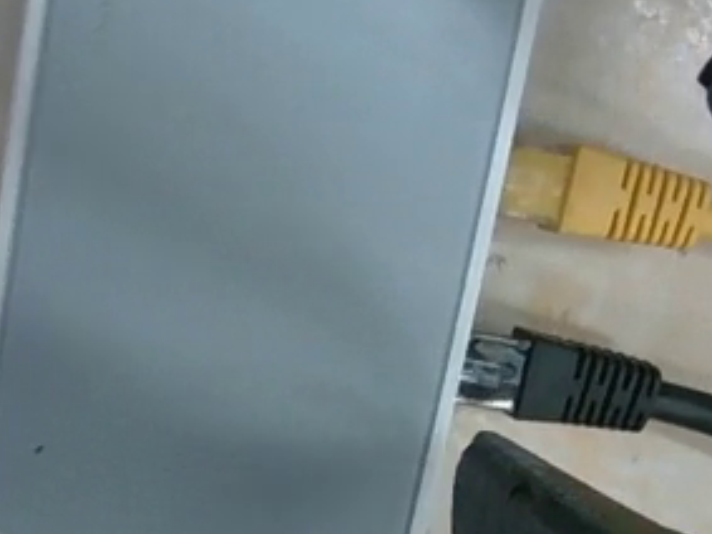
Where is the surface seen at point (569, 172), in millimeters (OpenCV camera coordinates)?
(30, -14, 170)

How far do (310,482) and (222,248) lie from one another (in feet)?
0.122

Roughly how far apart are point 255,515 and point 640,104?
3.52 inches

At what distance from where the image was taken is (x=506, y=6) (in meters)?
0.158

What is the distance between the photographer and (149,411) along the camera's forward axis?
15.4cm

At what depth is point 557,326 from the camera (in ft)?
0.620

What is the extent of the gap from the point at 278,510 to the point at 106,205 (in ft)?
0.169

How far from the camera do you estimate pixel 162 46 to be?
0.148m

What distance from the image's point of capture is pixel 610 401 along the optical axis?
0.582ft

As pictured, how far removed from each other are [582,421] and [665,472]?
27mm

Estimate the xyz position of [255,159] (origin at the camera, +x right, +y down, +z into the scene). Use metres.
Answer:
(-0.014, -0.015, 0.152)

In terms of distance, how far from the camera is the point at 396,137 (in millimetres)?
156

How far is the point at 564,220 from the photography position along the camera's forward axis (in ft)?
0.560

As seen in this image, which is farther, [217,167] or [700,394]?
[700,394]

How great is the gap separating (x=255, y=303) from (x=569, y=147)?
5.4 cm

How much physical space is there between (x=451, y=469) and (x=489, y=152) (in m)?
0.056

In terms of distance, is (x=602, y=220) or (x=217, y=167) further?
(x=602, y=220)

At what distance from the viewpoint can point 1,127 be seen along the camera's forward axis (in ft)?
0.542

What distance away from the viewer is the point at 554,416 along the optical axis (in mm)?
176

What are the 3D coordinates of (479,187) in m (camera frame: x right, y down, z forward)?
(0.016, -0.011, 0.161)
